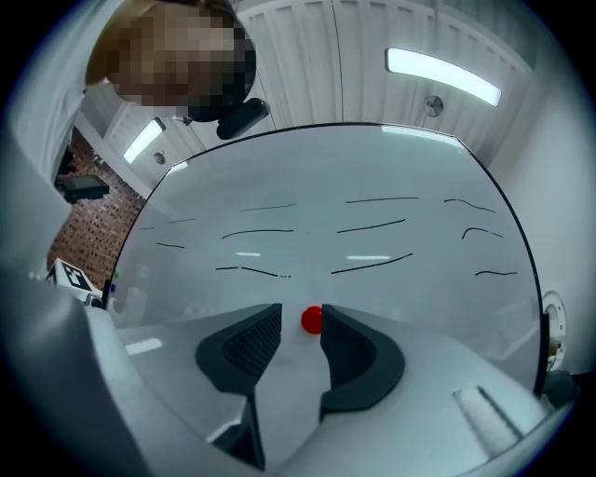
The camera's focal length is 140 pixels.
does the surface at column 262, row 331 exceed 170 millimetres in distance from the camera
No.
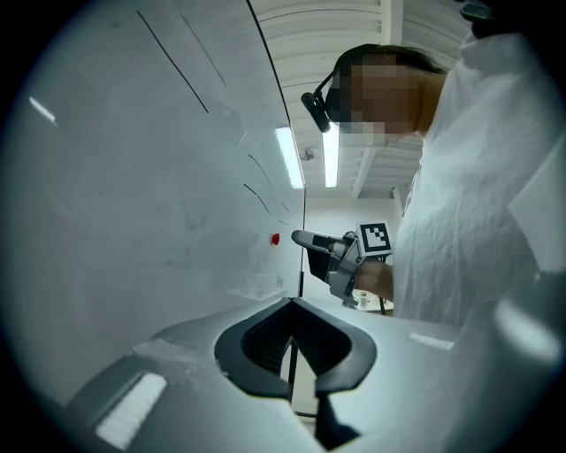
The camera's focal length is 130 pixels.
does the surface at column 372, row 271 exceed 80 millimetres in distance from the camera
Yes.
